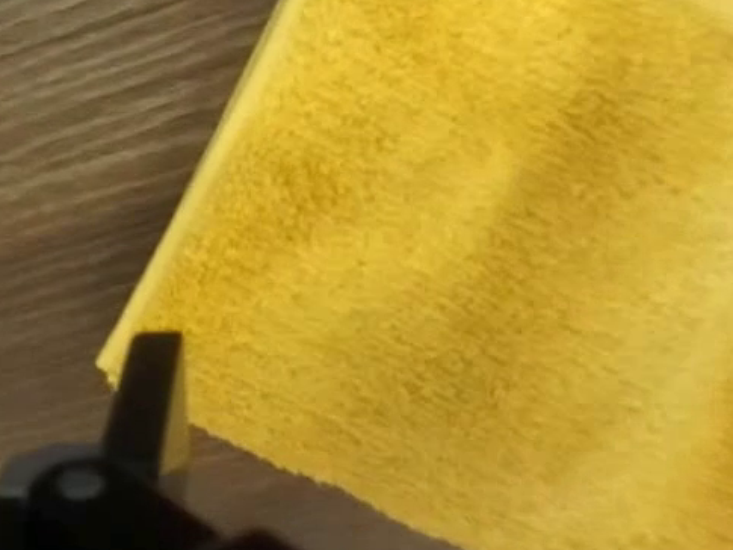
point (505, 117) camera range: 27.2 centimeters
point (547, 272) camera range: 28.3 centimeters
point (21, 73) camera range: 27.2 centimeters
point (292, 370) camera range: 28.5 centimeters
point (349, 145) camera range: 27.1 centimeters
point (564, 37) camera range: 26.7 centimeters
